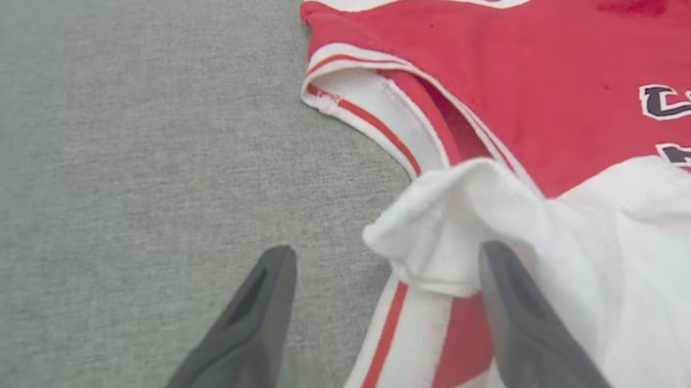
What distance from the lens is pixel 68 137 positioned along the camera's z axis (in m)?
0.185

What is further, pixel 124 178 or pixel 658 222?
pixel 124 178

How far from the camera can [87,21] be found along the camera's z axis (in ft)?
0.796

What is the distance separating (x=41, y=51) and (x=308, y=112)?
0.122 metres

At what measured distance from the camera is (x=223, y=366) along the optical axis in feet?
0.245

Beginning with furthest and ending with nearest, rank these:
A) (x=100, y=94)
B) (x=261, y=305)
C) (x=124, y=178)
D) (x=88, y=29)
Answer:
(x=88, y=29) > (x=100, y=94) > (x=124, y=178) > (x=261, y=305)

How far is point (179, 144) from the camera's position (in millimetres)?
183

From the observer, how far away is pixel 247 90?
8.07 inches

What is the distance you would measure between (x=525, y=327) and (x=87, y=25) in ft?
0.801

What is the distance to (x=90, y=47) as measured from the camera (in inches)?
8.91

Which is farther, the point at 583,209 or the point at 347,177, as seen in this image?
the point at 347,177

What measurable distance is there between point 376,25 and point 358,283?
0.445ft

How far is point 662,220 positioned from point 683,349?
0.134ft

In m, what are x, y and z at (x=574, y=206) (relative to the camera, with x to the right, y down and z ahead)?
(0.070, 0.003, 0.138)

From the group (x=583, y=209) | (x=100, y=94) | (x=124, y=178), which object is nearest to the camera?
(x=583, y=209)

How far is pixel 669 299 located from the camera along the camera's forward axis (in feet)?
0.411

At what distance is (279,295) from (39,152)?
13.2 cm

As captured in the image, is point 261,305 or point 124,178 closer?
point 261,305

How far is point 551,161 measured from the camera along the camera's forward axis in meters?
0.177

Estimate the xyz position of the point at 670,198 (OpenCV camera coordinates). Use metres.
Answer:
(0.105, 0.001, 0.141)

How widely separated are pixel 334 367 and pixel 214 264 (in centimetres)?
5.0

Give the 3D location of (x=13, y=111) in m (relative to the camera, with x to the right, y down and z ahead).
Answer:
(-0.125, -0.031, 0.195)

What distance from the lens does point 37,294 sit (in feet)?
0.470
